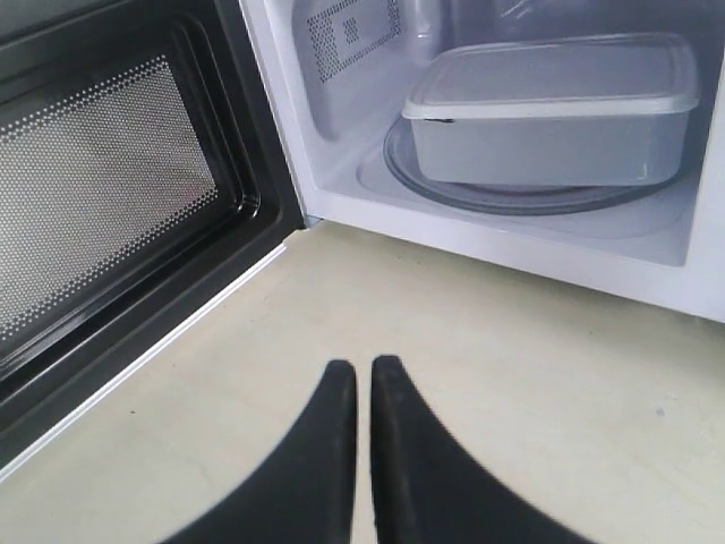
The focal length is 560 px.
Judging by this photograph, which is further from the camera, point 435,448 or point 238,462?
point 238,462

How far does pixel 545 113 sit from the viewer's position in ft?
1.151

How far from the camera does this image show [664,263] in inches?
12.84

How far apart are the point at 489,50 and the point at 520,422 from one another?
0.975 feet

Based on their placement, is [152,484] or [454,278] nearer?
[152,484]

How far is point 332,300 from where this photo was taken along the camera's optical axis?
0.435 metres

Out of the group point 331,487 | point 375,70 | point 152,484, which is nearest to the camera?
point 331,487

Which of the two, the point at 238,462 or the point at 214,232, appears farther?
the point at 214,232

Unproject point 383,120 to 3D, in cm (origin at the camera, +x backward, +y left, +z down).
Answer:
(-52.6, -2.1, -12.1)

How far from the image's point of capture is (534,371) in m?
0.346

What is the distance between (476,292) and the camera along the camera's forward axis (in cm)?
41.3

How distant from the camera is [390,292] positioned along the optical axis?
0.430 metres

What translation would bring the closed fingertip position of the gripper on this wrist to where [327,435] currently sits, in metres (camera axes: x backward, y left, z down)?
(0.036, 0.004, -0.004)

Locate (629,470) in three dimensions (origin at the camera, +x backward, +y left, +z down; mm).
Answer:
(-286, -136, 112)

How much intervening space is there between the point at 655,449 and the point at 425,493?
10.90 inches

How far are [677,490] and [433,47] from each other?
0.486 m

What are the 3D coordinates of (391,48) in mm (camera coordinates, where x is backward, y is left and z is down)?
(-561, -30, -201)

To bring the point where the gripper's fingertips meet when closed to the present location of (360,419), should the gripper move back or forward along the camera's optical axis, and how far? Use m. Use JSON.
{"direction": "back", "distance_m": 0.025}

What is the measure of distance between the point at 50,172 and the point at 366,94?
0.287m

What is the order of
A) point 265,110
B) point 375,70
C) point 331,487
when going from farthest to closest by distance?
point 375,70, point 265,110, point 331,487

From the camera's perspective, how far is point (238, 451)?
338 millimetres

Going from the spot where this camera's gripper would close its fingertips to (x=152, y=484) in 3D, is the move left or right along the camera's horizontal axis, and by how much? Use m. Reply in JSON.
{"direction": "left", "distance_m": 0.122}

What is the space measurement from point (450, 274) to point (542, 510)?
0.192m

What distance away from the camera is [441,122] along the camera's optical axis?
15.08 inches

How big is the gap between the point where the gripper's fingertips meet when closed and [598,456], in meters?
0.228

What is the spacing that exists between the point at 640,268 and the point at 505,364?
0.099m

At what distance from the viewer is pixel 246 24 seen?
38.5cm
